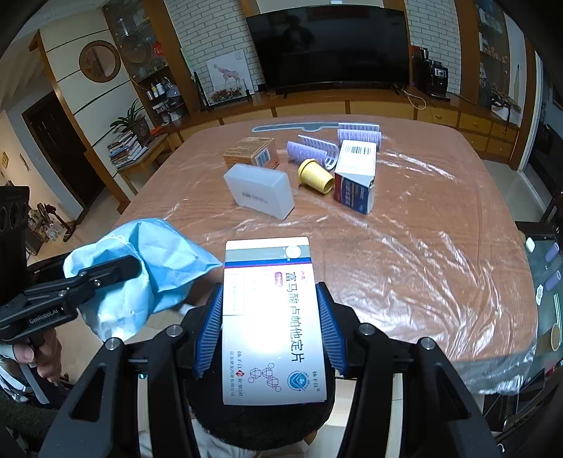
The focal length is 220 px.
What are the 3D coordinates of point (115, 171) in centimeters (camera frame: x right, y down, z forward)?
(-137.0, -58.1, 147.8)

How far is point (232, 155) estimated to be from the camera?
282mm

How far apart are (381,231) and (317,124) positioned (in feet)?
0.938

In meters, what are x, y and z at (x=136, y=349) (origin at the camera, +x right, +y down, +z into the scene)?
(-0.054, 0.044, 0.065)

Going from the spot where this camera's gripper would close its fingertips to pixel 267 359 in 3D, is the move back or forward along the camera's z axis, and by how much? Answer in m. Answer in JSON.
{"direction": "back", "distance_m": 0.043}

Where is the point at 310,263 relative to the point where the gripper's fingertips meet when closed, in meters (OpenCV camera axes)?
(0.020, -0.023, -0.015)

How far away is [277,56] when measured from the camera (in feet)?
3.925

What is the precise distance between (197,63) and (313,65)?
1.141m

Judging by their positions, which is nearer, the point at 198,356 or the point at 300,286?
the point at 198,356

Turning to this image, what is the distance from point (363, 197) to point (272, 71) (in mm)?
1658

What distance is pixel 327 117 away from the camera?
0.400 meters

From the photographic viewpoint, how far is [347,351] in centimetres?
6.6

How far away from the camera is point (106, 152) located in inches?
52.55

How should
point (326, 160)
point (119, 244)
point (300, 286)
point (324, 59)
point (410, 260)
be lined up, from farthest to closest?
point (324, 59)
point (326, 160)
point (410, 260)
point (119, 244)
point (300, 286)

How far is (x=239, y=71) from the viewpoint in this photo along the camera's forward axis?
1557mm

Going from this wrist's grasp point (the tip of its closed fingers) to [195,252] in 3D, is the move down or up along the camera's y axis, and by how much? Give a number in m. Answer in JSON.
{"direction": "up", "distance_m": 0.025}

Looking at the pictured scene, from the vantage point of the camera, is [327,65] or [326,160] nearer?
[326,160]

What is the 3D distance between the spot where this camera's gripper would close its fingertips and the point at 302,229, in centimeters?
11.6

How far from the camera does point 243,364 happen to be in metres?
0.085

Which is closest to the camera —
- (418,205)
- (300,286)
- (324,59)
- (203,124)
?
(300,286)

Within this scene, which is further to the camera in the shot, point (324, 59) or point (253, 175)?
point (324, 59)

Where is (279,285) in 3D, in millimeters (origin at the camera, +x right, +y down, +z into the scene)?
(4, 24, 108)

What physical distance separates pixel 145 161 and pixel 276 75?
1.251 m

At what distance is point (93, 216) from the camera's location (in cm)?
215.5

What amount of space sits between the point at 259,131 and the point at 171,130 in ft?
5.739

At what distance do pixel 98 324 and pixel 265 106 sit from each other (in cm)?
169.5

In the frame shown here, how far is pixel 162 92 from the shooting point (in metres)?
1.619
